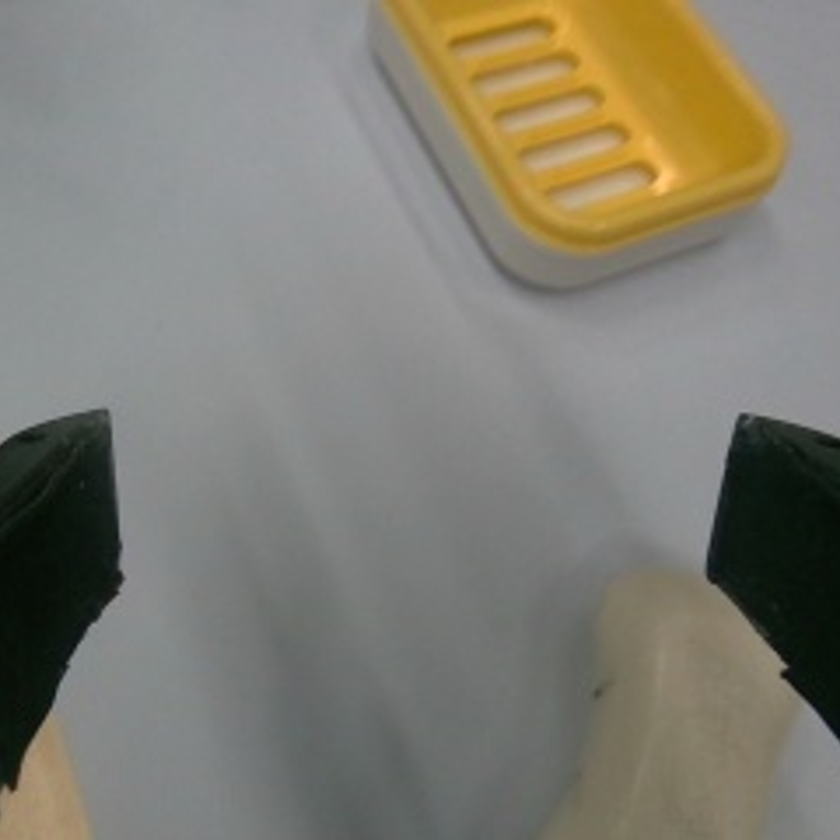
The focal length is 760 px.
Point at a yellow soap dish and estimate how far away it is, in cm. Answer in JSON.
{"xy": [600, 127], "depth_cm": 25.7}
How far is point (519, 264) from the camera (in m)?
0.226
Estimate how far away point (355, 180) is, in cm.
25.1
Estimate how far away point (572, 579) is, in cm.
20.8
